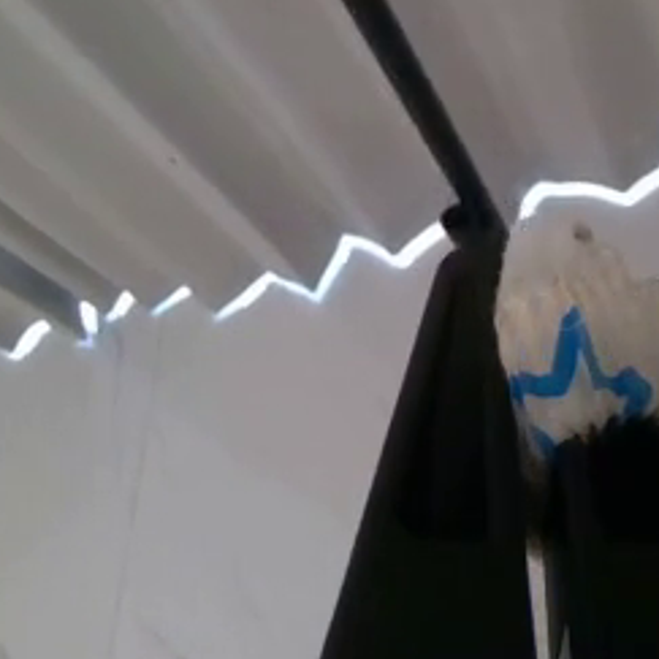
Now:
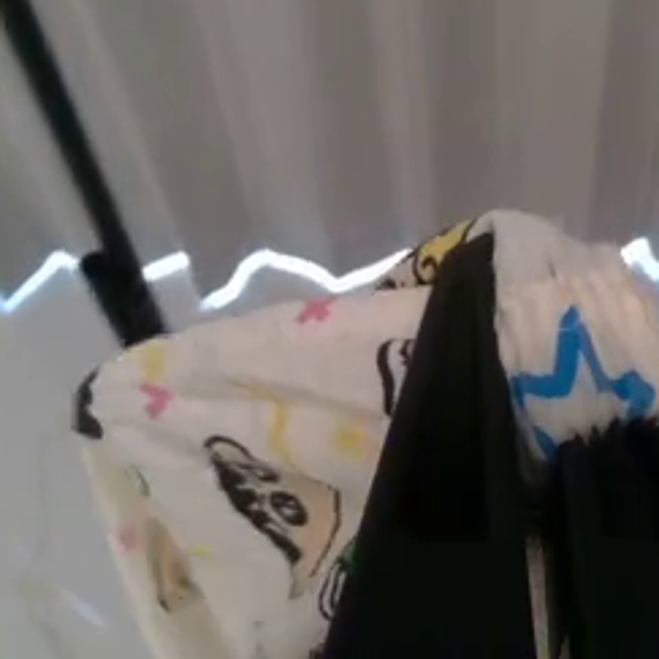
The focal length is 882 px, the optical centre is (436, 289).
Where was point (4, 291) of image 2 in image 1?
[309, 284]
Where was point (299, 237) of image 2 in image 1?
[573, 160]
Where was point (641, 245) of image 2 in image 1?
out of view
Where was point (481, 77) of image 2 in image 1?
out of view
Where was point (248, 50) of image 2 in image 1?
out of view
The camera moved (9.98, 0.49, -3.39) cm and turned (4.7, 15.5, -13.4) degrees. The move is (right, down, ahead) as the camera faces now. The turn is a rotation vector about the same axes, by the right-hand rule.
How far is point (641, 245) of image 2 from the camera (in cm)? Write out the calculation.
Same point in image 1: out of view, so can't triangulate
Depth ≈ 152.3 cm
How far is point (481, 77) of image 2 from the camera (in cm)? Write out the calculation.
Same point in image 1: out of view, so can't triangulate
Depth ≈ 124.2 cm
